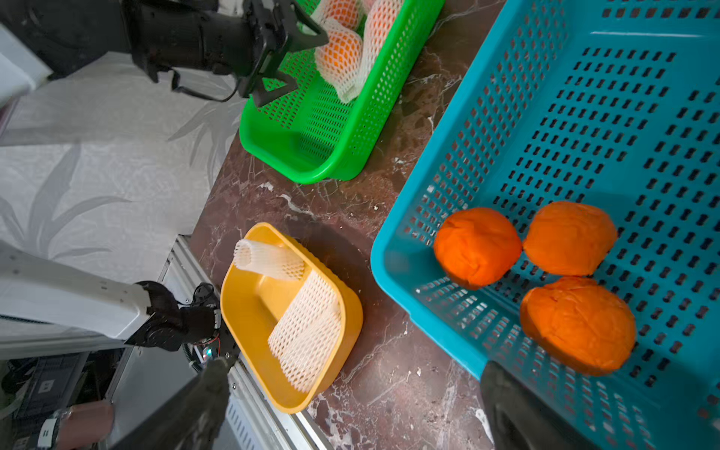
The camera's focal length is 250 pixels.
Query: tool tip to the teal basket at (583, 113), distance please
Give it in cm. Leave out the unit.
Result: 32.7
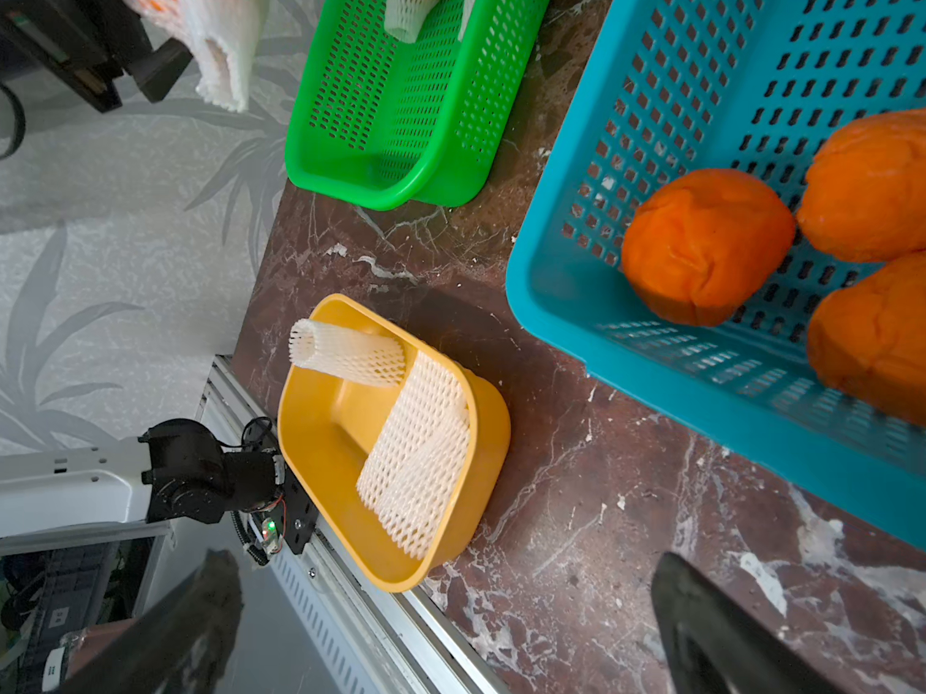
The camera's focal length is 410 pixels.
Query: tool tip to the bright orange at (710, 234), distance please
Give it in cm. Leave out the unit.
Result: 17.8
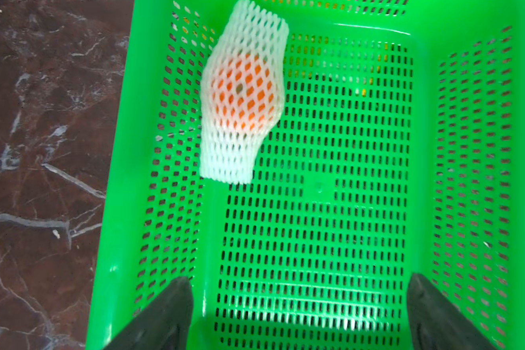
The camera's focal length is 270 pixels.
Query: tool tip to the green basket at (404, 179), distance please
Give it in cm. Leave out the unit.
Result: 18.6
